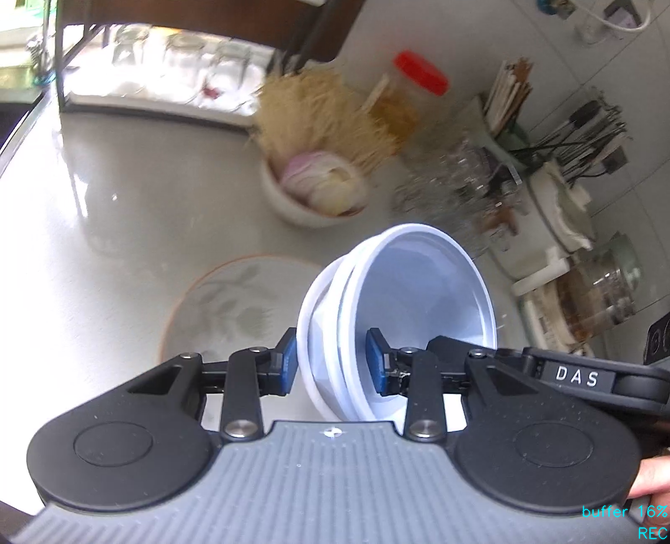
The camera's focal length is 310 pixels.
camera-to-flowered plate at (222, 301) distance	23.3 centimeters
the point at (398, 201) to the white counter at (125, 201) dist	35.3 centimeters
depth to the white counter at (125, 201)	25.4 centimeters
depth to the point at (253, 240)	31.1 centimeters
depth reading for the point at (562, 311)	48.8 centimeters
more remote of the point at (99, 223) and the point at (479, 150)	the point at (479, 150)
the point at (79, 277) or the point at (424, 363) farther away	the point at (79, 277)
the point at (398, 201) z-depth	44.4 centimeters
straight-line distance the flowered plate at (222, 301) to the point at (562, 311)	59.0 centimeters
